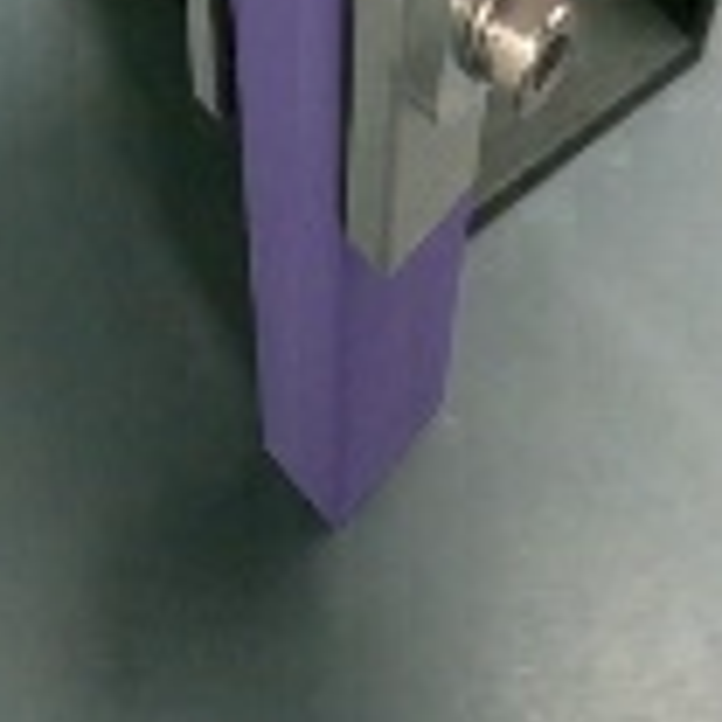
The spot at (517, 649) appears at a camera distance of 7.5 inches.
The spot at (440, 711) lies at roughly 7.3 inches from the camera.
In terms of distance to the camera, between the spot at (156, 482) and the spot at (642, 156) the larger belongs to the spot at (642, 156).
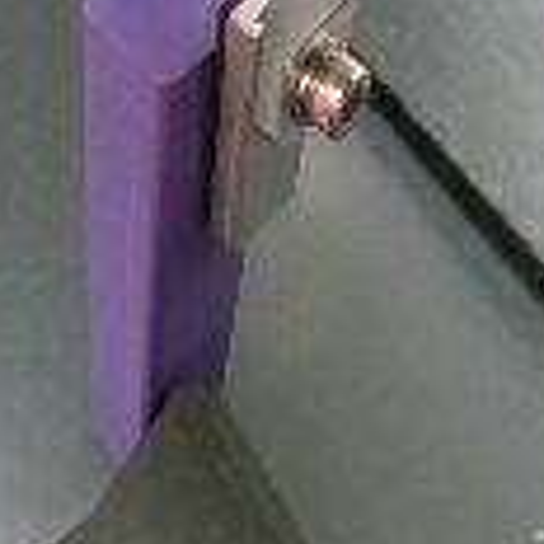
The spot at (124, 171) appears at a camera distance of 5.1 inches.
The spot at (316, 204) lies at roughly 9.7 inches from the camera.
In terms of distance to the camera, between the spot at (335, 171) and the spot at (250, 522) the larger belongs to the spot at (335, 171).
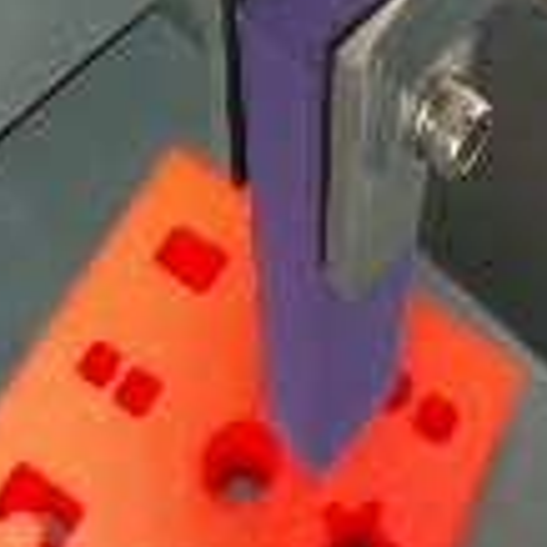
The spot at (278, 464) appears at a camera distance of 15.5 inches.
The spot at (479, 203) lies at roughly 18.9 inches from the camera.
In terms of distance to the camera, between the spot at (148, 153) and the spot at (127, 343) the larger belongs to the spot at (148, 153).
